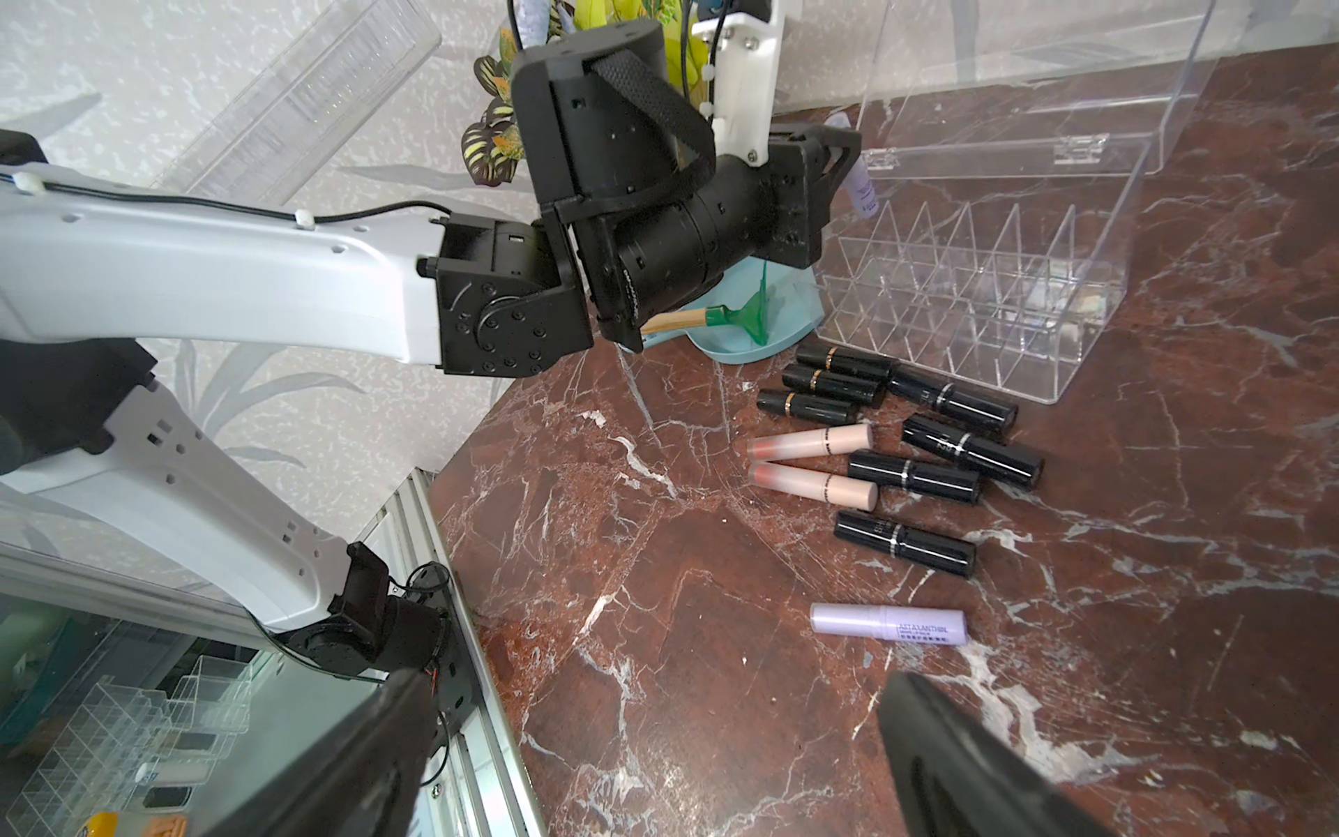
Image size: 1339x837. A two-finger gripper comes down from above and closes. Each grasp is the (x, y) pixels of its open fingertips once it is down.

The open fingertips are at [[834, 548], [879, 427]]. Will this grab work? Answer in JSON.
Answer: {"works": true}

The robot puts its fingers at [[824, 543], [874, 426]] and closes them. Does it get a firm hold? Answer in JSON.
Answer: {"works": true}

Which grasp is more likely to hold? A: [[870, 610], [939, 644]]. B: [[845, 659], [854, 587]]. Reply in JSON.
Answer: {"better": "B", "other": "too_narrow"}

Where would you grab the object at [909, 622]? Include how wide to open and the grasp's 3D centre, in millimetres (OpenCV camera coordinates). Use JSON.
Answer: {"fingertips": [[884, 590], [886, 664]], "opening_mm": 39, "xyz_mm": [137, 113, 278]}

